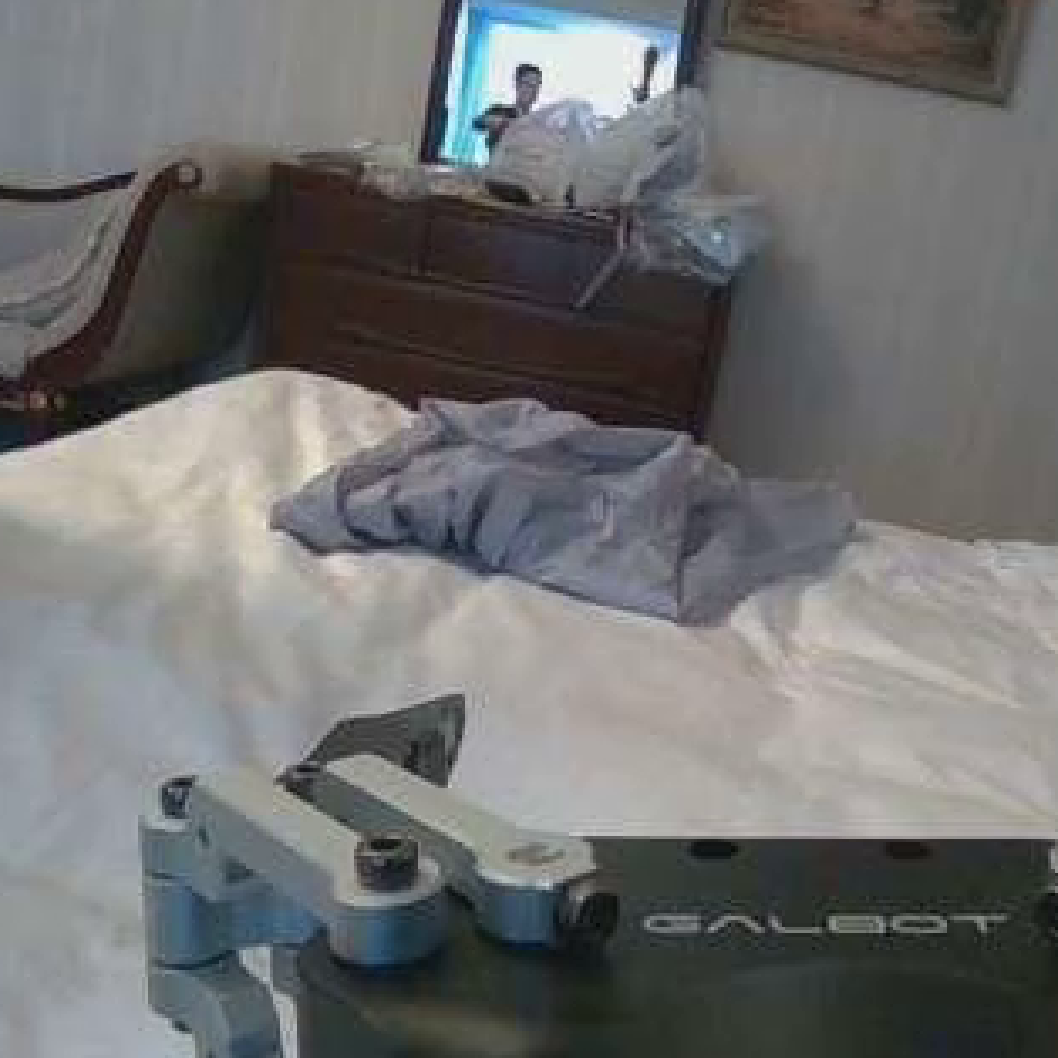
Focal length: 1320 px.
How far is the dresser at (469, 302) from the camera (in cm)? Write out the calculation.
Physical size ≈ 112.8 cm
Edge pixels: (268, 269), (719, 345)
Size in the image = √((719 - 268)² + (345 - 269)²) = 457 px
Distance from the camera = focal length × physical size / size in the image = 1320 × 112.8 / 457 = 325.8 cm
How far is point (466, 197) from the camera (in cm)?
318.7
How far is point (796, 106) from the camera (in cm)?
360.4
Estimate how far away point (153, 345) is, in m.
3.248
